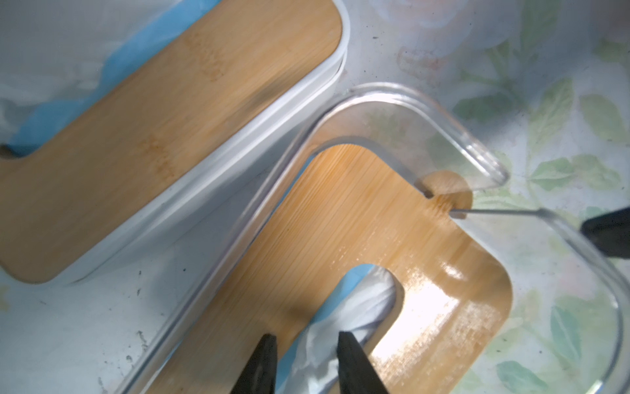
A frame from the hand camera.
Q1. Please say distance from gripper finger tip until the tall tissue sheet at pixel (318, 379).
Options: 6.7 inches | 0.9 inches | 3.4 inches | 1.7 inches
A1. 0.9 inches

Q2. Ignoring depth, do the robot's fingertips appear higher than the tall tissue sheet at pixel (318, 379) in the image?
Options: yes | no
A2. yes

